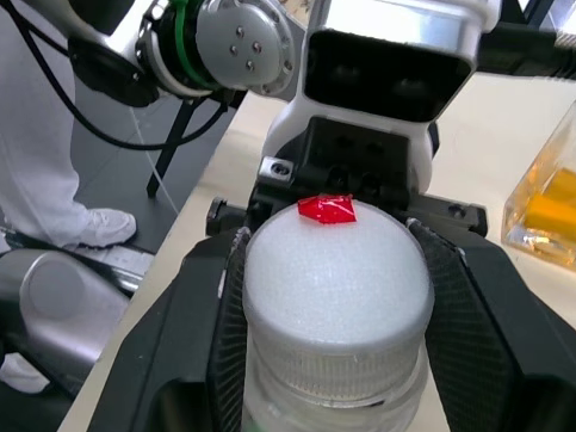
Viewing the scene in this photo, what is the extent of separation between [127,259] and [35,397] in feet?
1.130

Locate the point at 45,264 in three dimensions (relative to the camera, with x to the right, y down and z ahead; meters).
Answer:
(-0.225, 0.045, 0.431)

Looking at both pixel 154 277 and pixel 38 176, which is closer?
pixel 154 277

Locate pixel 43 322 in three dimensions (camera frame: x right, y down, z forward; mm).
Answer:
(-221, 96, 420)

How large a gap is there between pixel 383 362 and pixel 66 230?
3.368 feet

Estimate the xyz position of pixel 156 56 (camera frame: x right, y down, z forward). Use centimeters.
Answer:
(-8.1, -9.8, 28.4)

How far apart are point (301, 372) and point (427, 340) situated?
0.026m

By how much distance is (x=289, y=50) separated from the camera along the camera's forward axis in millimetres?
241

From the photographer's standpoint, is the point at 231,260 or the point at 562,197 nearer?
the point at 231,260

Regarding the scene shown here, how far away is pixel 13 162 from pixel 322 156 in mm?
864

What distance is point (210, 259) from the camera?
3.18 inches

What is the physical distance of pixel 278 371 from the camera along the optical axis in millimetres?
84

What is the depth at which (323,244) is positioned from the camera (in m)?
0.090

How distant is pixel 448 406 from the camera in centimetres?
8.2

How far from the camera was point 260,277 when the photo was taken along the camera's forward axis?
8.6 centimetres

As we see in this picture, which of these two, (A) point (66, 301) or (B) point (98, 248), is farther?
(B) point (98, 248)

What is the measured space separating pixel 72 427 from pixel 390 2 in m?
0.243

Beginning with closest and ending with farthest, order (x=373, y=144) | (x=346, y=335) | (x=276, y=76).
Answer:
1. (x=346, y=335)
2. (x=373, y=144)
3. (x=276, y=76)

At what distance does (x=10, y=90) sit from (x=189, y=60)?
63.0 centimetres

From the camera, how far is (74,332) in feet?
1.408

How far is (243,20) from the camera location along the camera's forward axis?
242 mm

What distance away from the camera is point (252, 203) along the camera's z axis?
14.4cm

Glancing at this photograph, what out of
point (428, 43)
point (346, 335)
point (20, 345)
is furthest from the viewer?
point (20, 345)
